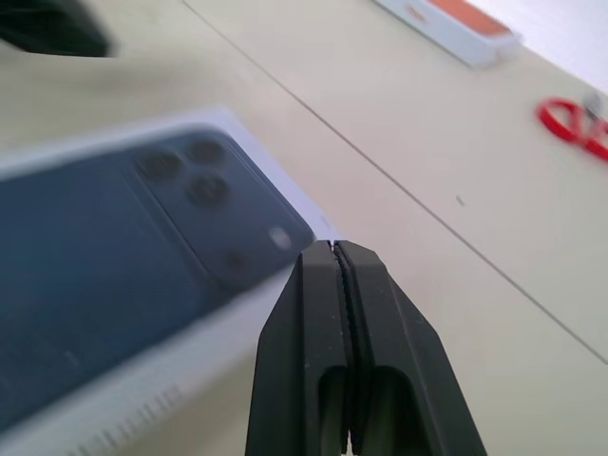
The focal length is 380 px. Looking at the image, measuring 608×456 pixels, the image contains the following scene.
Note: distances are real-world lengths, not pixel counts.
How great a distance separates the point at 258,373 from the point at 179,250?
7.0 cm

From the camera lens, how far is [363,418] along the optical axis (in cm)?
6.3

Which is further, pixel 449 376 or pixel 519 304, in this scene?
pixel 519 304

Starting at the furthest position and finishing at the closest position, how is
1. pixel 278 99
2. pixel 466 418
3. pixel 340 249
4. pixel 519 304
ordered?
pixel 278 99, pixel 519 304, pixel 340 249, pixel 466 418

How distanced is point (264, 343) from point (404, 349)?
2.3 centimetres

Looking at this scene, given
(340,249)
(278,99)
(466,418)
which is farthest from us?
(278,99)

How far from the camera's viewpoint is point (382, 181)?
9.66 inches

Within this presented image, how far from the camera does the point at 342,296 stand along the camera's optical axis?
7.4 centimetres

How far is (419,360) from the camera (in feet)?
0.201

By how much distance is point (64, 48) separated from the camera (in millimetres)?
149

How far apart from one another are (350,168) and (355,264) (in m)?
0.175

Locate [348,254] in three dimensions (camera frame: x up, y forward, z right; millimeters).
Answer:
(-6, 83, 11)

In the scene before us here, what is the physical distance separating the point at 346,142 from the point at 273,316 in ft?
0.702

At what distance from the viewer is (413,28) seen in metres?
0.447

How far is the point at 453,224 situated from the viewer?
0.767 ft

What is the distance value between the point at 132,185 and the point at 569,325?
0.753 feet

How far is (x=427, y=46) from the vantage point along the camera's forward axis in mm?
424

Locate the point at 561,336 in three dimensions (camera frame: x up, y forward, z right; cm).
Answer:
(-5.8, 19.6, 13.9)

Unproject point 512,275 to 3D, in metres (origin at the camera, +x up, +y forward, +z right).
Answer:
(-0.028, 0.217, 0.125)

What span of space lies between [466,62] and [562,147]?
5.86 inches

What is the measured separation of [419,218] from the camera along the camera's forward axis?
0.756ft

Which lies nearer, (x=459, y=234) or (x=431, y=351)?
(x=431, y=351)

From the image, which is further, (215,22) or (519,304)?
(215,22)
